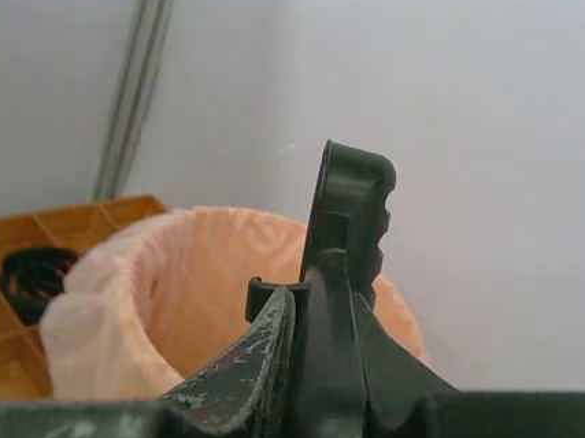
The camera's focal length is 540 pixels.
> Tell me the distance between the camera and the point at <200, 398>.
0.079m
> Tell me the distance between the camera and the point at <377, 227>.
0.189m
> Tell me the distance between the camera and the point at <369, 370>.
0.090m
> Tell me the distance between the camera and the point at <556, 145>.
0.437m
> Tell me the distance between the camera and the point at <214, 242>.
0.475m
